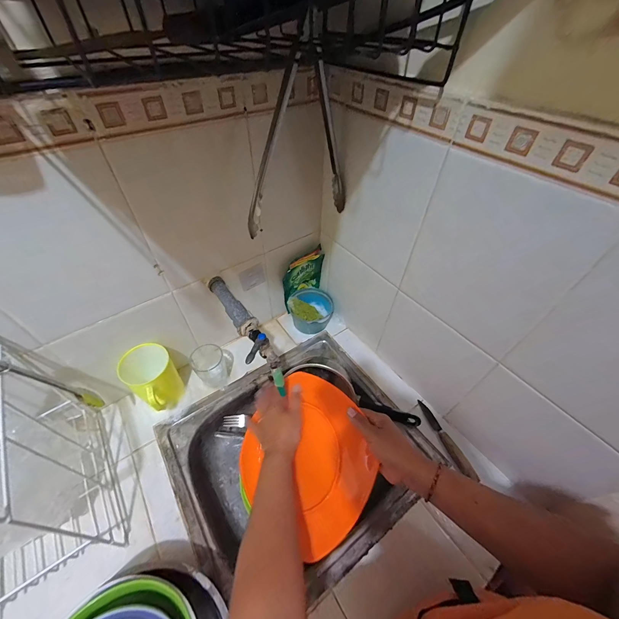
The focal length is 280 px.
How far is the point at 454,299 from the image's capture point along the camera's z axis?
448 mm

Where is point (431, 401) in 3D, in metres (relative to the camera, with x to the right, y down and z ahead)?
(0.266, 0.201, 0.613)

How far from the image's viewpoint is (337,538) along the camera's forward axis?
1.441ft

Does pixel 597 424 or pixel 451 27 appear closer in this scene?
pixel 451 27

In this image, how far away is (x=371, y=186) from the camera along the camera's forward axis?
0.469m

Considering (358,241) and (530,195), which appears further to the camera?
(358,241)

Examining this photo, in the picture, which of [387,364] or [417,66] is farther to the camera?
[387,364]

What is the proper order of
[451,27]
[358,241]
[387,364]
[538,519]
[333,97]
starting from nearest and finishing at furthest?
[451,27] → [538,519] → [333,97] → [358,241] → [387,364]

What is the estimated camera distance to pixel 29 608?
0.398m

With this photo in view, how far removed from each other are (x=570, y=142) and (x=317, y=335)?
0.568m

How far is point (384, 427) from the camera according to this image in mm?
439

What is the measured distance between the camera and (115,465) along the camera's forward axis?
1.720 ft

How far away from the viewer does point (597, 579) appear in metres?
0.294

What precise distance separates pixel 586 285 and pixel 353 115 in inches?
15.20

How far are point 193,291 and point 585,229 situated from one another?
1.849 feet

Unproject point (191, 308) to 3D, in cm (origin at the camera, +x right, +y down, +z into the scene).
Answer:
(-23.7, -0.3, 56.5)

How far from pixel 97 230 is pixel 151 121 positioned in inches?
6.28

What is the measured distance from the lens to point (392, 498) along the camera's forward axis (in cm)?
50.2

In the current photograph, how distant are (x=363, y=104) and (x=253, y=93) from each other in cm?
15.8

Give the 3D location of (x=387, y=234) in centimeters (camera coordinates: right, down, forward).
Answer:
(13.6, -13.1, 49.2)

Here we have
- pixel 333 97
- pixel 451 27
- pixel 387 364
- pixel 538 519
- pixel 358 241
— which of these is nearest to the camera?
pixel 451 27

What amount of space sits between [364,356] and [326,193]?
38.9 centimetres

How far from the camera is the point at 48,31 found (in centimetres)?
26.3
